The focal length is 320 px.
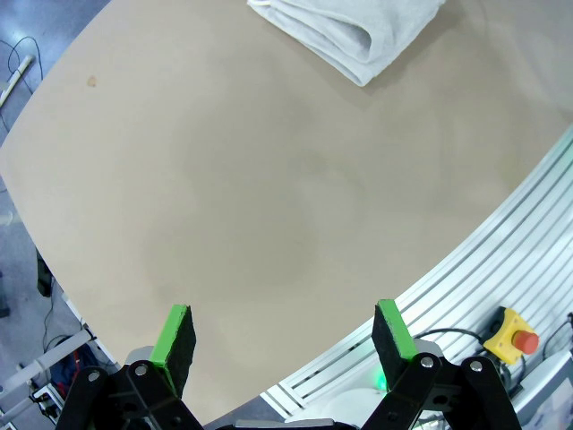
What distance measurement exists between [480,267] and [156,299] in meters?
0.514

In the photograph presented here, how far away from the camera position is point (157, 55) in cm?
37.2

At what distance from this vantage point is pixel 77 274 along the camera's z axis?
0.412 meters

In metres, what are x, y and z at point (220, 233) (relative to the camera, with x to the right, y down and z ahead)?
(-0.078, 0.016, 0.384)

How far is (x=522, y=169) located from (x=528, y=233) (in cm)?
20.7

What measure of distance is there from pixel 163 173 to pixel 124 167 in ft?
0.198

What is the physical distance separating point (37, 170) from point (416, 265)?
22.41 inches

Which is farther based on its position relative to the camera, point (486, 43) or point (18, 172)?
point (18, 172)

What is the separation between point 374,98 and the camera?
1.156ft

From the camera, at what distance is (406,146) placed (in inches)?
13.94

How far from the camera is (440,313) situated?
50.0 centimetres

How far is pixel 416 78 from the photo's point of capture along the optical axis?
0.345 meters

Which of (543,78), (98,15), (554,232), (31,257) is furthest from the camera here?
(31,257)

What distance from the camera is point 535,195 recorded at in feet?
1.520

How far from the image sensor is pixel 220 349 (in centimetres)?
39.8

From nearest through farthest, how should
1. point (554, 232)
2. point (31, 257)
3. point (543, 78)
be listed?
point (543, 78), point (554, 232), point (31, 257)

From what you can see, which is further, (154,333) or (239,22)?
(154,333)

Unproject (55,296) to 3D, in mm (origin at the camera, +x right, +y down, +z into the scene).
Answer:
(-1220, 407, 1383)

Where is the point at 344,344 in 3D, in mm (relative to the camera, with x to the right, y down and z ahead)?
(100, 212, 522)

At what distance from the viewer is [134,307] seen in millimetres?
406

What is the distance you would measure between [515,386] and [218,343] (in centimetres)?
60.4

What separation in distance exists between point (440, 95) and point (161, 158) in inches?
13.92
